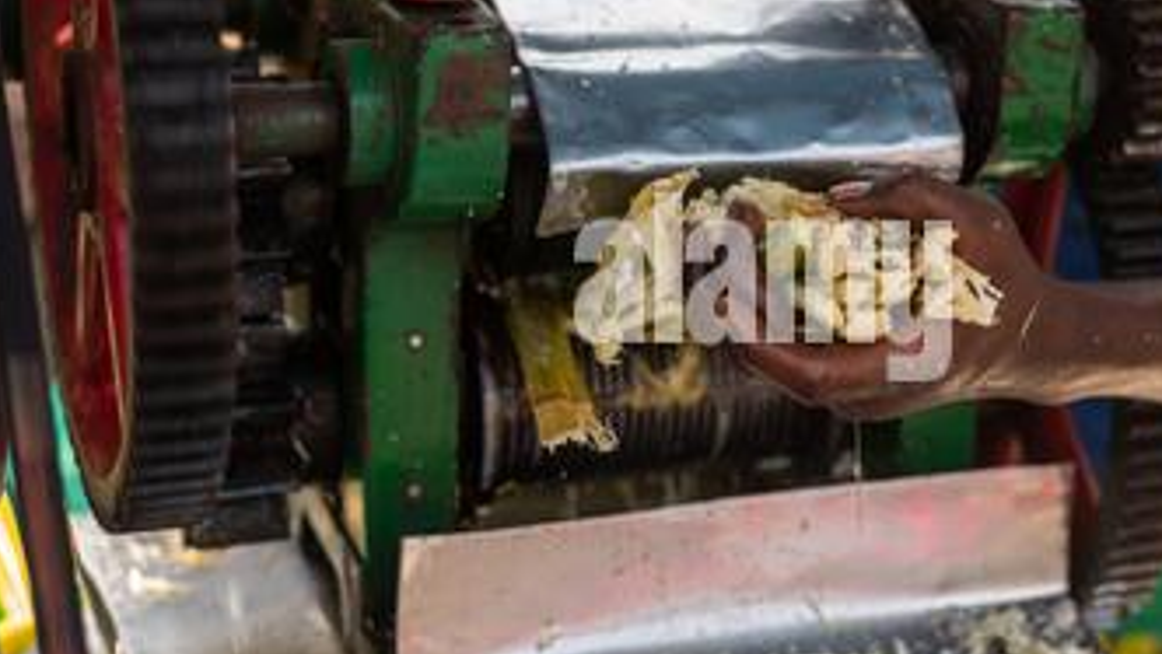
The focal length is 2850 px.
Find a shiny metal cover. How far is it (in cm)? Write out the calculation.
Location: (719, 71)
Edge pixels: (516, 50), (950, 92)
Apparent span = √((950 - 516)² + (92 - 50)²) = 436 px
True span ≈ 19.3 cm
Distance from the camera = focal length · true span / apparent span = 2850 · 19.3 / 436 = 126.2 cm
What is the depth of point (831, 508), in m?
1.36
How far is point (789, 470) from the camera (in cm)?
138.9
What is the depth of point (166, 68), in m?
1.07
